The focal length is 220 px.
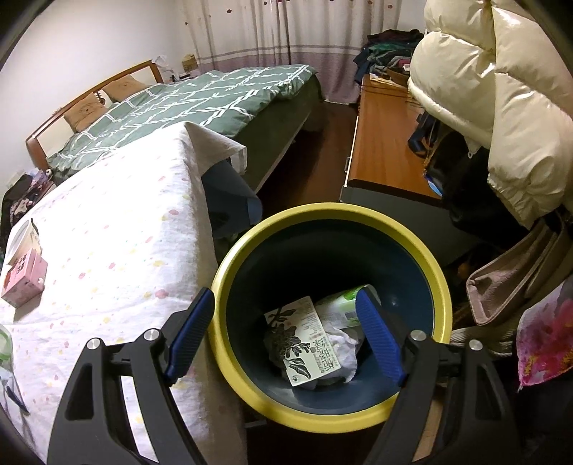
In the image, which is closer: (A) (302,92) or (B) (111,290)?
(B) (111,290)

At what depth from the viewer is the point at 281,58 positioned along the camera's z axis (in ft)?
6.86

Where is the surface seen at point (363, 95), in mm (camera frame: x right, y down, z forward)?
(418, -735, 942)

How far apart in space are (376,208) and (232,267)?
0.41 meters

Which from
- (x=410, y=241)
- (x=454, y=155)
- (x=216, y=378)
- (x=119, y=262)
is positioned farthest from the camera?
(x=454, y=155)

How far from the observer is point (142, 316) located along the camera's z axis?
5.10 inches

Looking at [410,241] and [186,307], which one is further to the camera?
[410,241]

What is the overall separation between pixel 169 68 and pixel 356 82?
8.497ft

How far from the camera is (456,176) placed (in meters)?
0.27

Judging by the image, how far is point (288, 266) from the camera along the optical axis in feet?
0.93

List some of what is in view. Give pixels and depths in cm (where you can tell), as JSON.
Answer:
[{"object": "wooden desk", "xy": [387, 143], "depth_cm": 58.8}, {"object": "cream puffer jacket", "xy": [494, 89]}, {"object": "flower-printed box", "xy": [304, 343], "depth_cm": 27.6}, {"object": "yellow-rimmed bin", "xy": [322, 411], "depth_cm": 13.6}]

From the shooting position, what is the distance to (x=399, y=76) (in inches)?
43.47

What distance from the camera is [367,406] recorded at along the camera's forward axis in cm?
13.6

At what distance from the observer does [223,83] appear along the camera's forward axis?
133.2cm

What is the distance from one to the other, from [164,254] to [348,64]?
9.138 ft

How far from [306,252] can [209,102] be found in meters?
1.05

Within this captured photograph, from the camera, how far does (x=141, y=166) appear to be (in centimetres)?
25.0

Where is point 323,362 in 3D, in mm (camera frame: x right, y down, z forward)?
(52, 172, 256)
